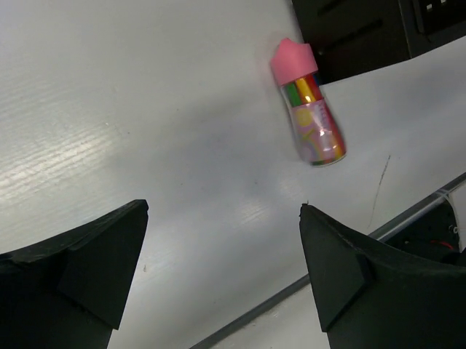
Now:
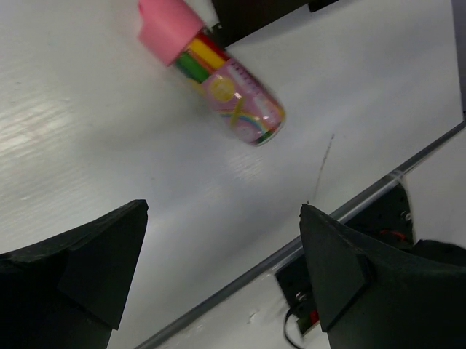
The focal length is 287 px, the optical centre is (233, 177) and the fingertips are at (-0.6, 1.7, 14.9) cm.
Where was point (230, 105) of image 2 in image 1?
[305, 130]
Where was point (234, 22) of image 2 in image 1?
[331, 70]
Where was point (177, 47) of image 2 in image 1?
[294, 76]
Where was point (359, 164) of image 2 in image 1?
[410, 183]
